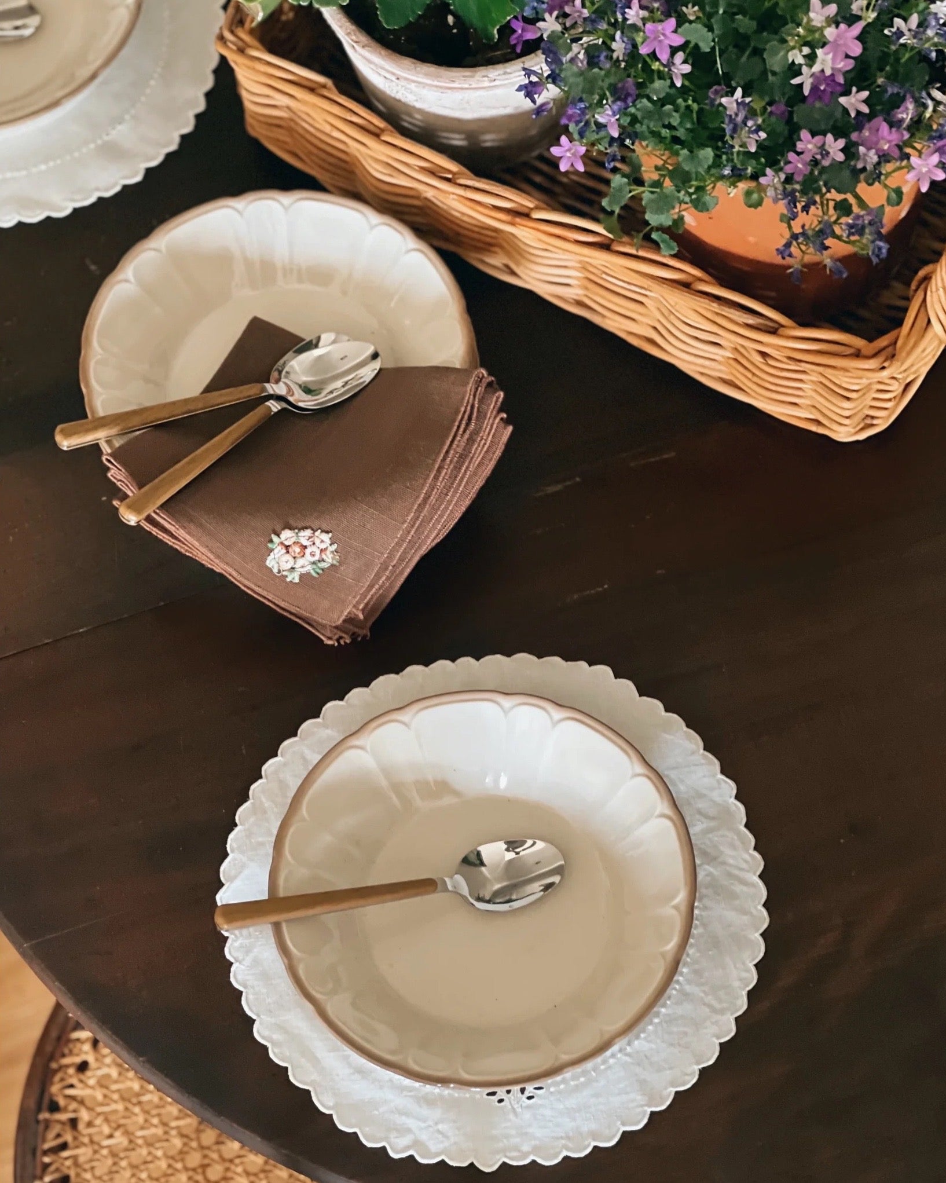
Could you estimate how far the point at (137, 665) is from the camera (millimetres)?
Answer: It's roughly 1047 millimeters from the lens.
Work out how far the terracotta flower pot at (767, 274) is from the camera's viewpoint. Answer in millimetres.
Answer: It's about 1009 millimeters away.
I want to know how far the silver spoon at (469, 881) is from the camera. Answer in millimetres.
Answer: Maybe 958 millimeters.
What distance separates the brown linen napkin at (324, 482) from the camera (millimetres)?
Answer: I'd say 989 millimeters.
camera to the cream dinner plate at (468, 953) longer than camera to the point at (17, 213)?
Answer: nope
